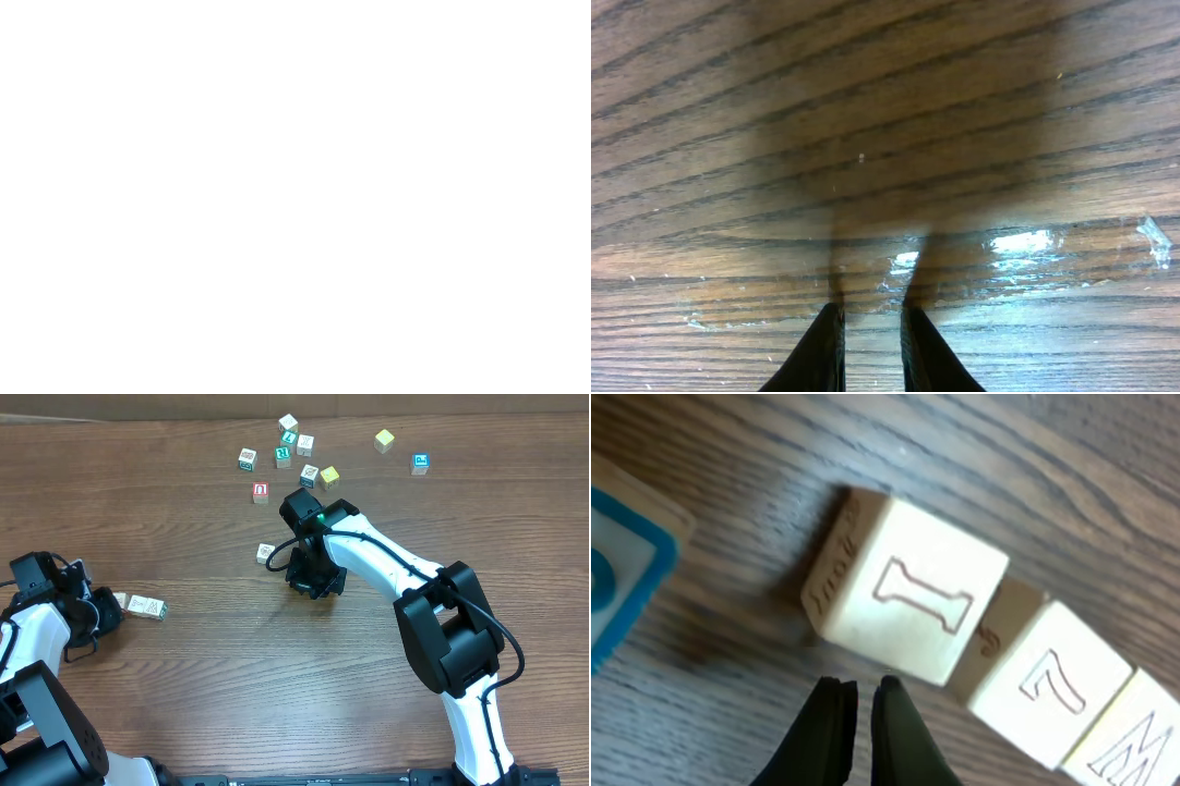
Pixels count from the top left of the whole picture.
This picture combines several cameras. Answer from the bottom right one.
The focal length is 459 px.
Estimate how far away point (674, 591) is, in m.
0.108
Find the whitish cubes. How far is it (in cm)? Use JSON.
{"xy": [1014, 672], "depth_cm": 9.5}
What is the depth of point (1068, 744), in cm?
10.0
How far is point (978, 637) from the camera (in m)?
0.107
